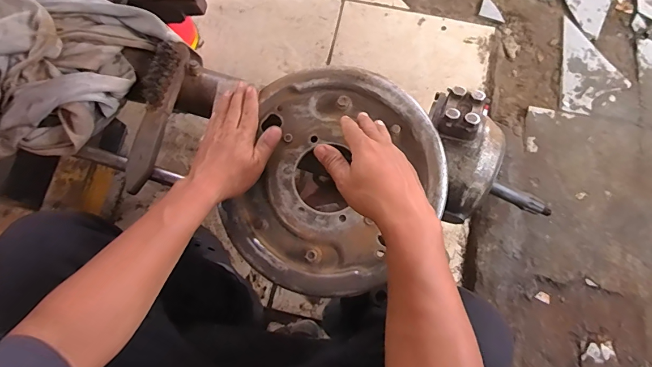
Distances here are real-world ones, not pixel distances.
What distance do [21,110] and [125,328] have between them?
326mm

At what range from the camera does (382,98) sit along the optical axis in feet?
1.66

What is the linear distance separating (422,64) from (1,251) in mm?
876

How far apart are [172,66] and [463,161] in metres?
0.42

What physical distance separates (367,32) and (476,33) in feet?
0.90

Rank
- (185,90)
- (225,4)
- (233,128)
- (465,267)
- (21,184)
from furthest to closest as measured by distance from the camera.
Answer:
1. (225,4)
2. (465,267)
3. (21,184)
4. (185,90)
5. (233,128)

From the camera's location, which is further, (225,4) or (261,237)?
(225,4)

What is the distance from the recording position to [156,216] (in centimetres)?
40.6

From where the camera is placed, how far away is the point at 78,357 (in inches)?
13.00

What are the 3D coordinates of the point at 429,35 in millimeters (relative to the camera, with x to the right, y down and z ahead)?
(262, -377, 970)

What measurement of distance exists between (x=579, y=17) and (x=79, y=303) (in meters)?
1.19

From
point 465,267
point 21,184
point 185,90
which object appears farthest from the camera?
point 465,267

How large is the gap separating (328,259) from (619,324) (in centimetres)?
69.9

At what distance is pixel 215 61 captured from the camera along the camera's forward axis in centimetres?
95.5

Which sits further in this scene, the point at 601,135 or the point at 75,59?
the point at 601,135

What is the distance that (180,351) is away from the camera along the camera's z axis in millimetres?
463

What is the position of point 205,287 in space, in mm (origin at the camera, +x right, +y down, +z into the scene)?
(-211, 182, 666)

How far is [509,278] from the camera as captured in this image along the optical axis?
0.80m

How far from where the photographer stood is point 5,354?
0.29 m

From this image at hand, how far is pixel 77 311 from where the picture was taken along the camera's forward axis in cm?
33.9

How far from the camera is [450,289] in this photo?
33.4 cm

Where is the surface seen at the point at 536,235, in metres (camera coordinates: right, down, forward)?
(0.462, 0.114, 0.839)

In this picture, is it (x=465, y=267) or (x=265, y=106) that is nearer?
(x=265, y=106)
